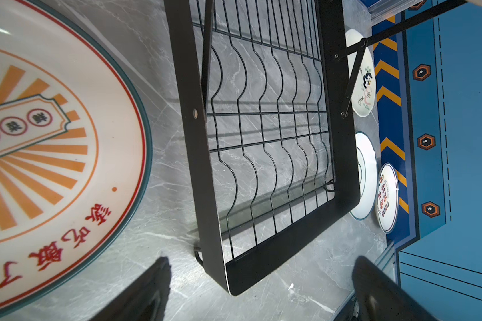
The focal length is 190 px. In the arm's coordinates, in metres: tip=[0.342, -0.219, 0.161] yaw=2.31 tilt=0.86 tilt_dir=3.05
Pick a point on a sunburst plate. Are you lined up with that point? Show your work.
Sunburst plate: pixel (55, 139)
Where the gripper would land if lowered vertically: (170, 217)
Gap right in the picture ≈ -0.087 m
Gap up in the picture ≈ 0.070 m
Picture right, in the arm's axes = (cos(yaw), sin(yaw)) = (cos(2.31), sin(2.31)) = (-0.674, 0.739)
Picture up, in the arm's axes = (-sin(yaw), cos(yaw)) = (-0.739, -0.674)
Move = gap right × picture right + gap up × picture up = -0.087 × (-0.674, 0.739) + 0.070 × (-0.739, -0.674) = (0.007, -0.111) m
Goal = tip + move = (0.342, -0.219) + (0.007, -0.111) = (0.349, -0.330) m
Length of the move = √(0.007² + (-0.111)²) = 0.111 m
Lined up (within 0.02 m)? 0.111 ≥ 0.02, so no
